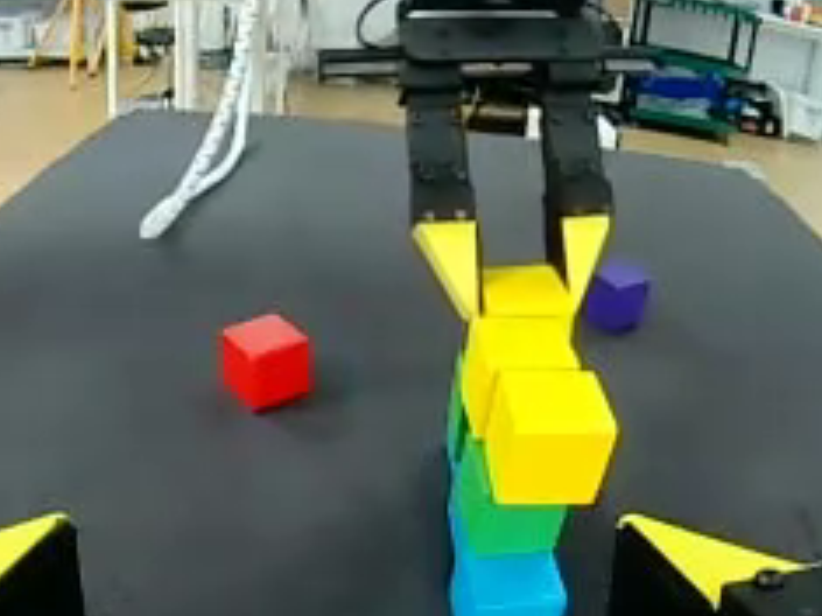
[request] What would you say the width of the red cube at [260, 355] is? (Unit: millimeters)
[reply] 40 mm
